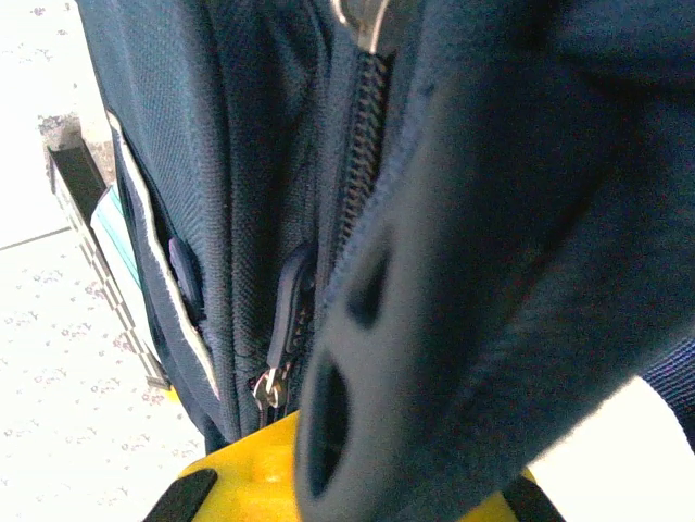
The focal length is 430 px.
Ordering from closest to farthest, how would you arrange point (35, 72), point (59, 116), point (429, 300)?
point (429, 300)
point (35, 72)
point (59, 116)

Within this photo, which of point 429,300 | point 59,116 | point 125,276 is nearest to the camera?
point 429,300

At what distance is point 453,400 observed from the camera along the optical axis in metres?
0.066

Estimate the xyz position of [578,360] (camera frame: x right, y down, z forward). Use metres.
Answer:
(0.037, 0.016, 0.067)

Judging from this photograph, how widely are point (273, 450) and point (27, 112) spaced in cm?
64.2

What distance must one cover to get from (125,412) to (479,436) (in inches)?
33.49

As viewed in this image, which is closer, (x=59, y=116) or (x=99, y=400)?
(x=59, y=116)

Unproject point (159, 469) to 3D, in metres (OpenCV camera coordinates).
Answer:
(-0.340, 0.371, 0.752)

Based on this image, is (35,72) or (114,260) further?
(35,72)

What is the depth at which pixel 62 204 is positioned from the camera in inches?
26.16

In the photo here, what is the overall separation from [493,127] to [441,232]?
19mm

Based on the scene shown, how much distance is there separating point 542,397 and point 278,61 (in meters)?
0.098

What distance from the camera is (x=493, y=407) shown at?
0.215ft

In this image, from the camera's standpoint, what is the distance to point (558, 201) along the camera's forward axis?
0.230ft

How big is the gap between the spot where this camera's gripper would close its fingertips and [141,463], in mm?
814

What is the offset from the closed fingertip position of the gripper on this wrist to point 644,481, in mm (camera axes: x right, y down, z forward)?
(103, 42, 54)

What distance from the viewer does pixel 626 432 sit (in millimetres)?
145

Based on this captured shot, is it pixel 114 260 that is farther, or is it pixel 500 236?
pixel 114 260

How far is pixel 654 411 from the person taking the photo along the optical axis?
5.32 inches

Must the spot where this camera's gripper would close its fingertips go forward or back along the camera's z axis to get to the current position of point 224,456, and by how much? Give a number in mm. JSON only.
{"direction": "back", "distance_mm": 25}

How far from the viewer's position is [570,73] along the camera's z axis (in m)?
0.070

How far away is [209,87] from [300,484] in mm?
96

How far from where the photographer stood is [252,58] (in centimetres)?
10.8

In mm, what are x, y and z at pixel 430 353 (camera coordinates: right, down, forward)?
(12, 14, 65)

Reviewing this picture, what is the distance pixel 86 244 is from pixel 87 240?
0.030 metres

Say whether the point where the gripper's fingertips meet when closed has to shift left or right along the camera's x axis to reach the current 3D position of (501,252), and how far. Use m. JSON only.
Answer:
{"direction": "right", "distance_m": 0.023}

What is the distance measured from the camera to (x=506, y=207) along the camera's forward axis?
67 millimetres
